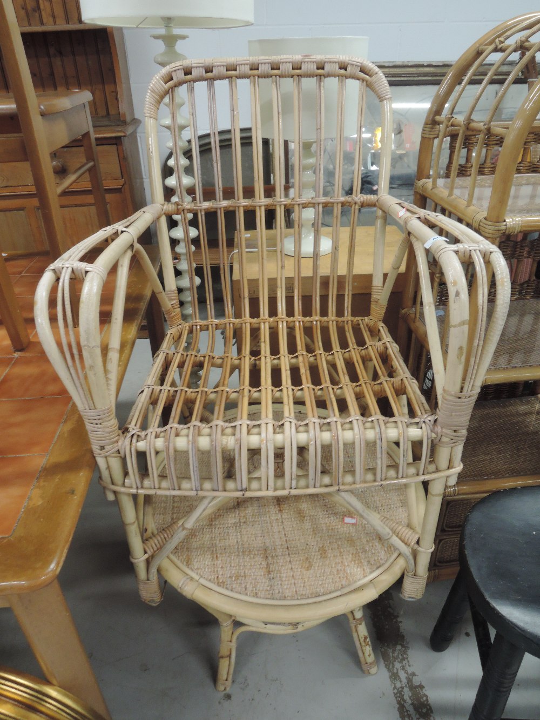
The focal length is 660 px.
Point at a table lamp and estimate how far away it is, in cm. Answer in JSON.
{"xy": [308, 116], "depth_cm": 153.7}
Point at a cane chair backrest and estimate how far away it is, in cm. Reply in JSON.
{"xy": [231, 117], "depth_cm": 131.4}
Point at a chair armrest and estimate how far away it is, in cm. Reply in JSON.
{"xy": [86, 334], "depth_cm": 96.3}
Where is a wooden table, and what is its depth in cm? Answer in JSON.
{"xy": [325, 270], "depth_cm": 159.4}
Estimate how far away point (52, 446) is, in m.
1.11
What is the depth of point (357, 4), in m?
2.21
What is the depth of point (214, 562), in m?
1.19
